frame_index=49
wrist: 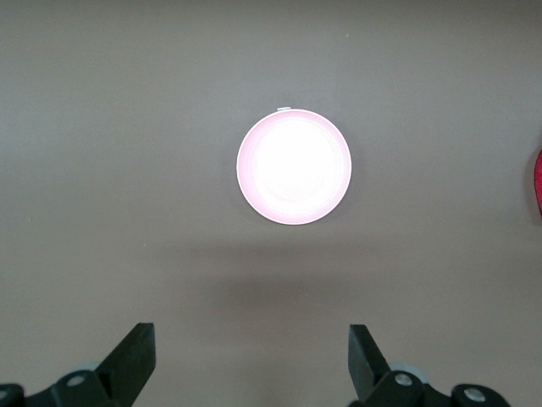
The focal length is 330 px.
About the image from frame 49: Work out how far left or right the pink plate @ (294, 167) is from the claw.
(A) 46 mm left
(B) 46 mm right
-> B
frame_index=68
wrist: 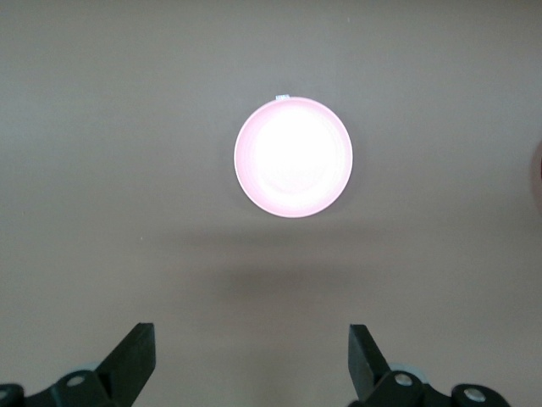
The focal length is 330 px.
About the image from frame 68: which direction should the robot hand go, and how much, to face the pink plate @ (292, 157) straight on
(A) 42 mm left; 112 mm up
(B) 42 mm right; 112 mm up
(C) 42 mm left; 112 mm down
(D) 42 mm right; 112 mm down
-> B
